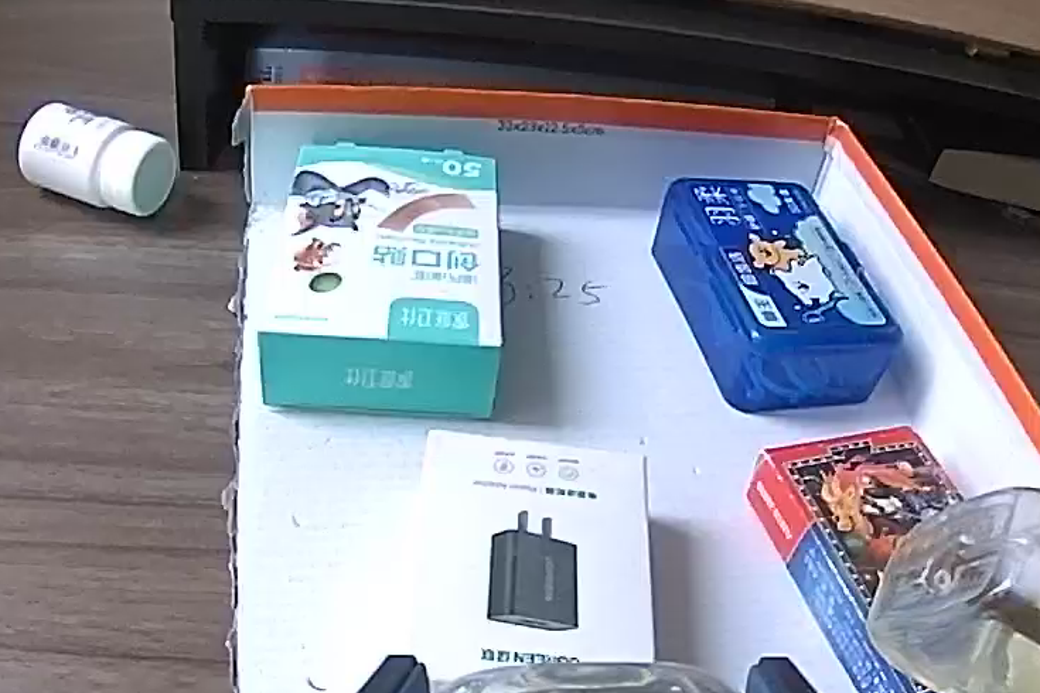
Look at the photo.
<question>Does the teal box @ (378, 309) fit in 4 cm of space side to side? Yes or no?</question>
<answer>No</answer>
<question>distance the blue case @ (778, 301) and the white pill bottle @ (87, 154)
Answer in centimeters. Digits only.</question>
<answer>24.8</answer>
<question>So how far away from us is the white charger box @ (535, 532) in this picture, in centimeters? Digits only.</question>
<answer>25.7</answer>
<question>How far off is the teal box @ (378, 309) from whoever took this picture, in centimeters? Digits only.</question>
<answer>29.7</answer>
